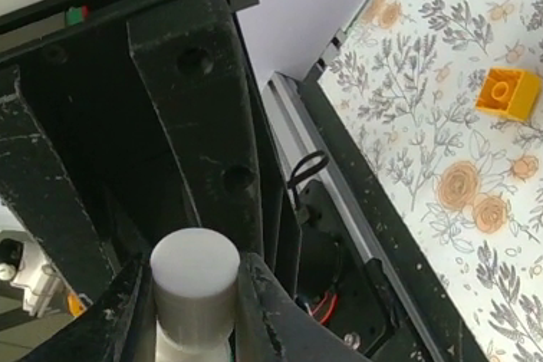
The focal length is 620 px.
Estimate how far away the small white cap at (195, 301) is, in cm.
13.7
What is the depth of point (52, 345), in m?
0.088
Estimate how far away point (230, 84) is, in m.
0.138
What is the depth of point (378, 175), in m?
0.558
